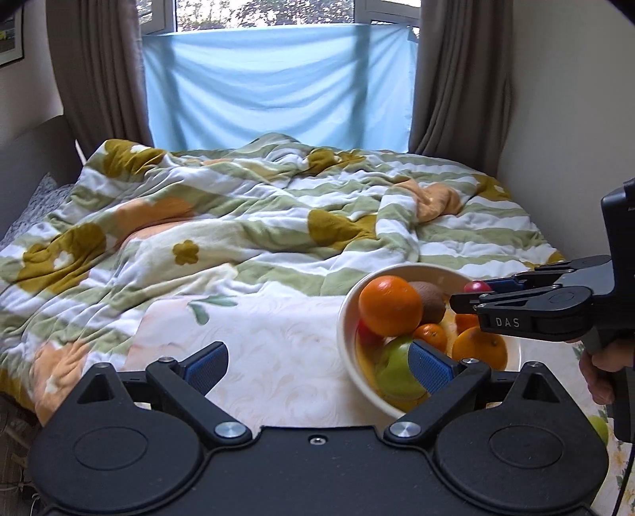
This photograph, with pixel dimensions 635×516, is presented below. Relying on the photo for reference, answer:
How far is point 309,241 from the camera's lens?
2.213 feet

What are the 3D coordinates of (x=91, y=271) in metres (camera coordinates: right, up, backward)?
(-0.610, 0.018, -0.626)

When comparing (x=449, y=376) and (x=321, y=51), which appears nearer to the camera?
(x=449, y=376)

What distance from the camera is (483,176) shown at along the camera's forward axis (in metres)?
1.007

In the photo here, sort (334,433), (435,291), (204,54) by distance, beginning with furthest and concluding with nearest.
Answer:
(204,54), (435,291), (334,433)

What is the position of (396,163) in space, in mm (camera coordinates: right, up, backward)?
(295, 431, -1035)

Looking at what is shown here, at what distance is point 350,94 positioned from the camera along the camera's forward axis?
3.858 ft

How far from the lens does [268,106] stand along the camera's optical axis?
1.194 meters

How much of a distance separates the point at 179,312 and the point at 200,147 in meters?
1.272

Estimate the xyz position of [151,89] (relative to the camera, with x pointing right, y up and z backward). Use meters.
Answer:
(-0.800, 0.900, -1.038)

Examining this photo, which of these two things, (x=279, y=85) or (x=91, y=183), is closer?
(x=91, y=183)

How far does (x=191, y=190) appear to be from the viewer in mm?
733

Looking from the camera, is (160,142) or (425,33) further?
(160,142)

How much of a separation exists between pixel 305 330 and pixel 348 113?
1261 millimetres

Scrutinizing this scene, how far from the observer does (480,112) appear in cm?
104.5

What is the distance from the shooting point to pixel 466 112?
106.0 centimetres

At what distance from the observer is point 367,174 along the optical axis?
3.053ft

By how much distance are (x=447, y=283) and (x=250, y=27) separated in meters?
1.329

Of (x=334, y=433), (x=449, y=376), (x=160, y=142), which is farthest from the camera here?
(x=160, y=142)

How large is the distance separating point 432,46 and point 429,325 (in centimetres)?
121.7

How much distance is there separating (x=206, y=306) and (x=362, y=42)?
4.285 ft

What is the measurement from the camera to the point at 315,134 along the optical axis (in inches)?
51.19

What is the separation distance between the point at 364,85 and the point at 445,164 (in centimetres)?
52.4
